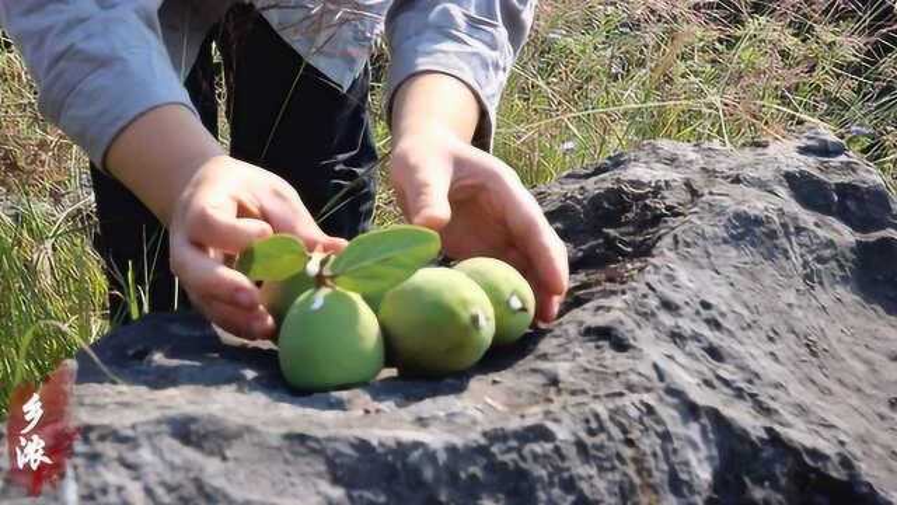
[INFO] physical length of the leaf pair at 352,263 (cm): 12
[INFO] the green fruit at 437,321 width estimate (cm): 7
